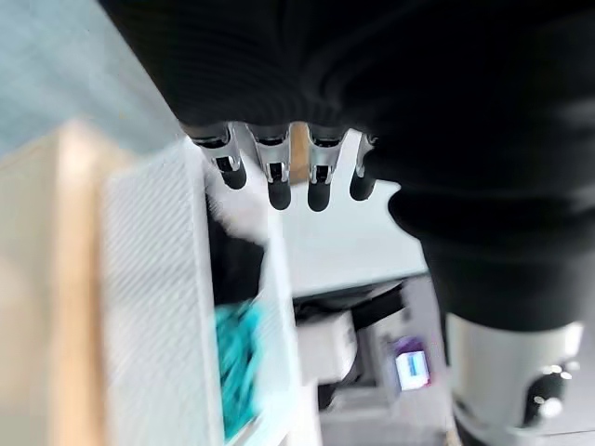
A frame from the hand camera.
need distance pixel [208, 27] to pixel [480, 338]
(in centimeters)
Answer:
about 8.8 centimeters
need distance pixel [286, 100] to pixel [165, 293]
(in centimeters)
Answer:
about 27.2 centimeters
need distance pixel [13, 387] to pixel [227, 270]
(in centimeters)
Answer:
about 23.5 centimeters
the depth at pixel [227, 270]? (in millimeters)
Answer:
about 396 millimeters
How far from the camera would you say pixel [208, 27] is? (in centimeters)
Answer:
about 5.6 centimeters
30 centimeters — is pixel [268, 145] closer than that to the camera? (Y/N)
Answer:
Y
